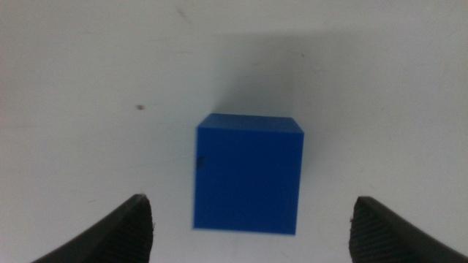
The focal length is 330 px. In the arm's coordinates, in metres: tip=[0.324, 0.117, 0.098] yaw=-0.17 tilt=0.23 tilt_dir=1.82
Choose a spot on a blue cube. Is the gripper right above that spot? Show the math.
Blue cube: at (248, 172)
Going straight down, the gripper lands at: (255, 188)
Error right in the picture ≈ -0.003 m
Error up in the picture ≈ 0.008 m
Picture right, in the arm's axes = (cos(yaw), sin(yaw)) = (cos(-0.17), sin(-0.17)) = (0.986, -0.169)
Picture up, in the arm's axes = (-sin(yaw), cos(yaw)) = (0.169, 0.986)
Move = error right × picture right + error up × picture up = -0.003 × (0.986, -0.169) + 0.008 × (0.169, 0.986) = (-0.002, 0.008) m
Goal = tip + move = (0.324, 0.117) + (-0.002, 0.008) = (0.322, 0.125) m
Length of the move = √((-0.002)² + 0.008²) = 0.008 m
Lined up (within 0.02 m)? 0.008 < 0.02, so yes
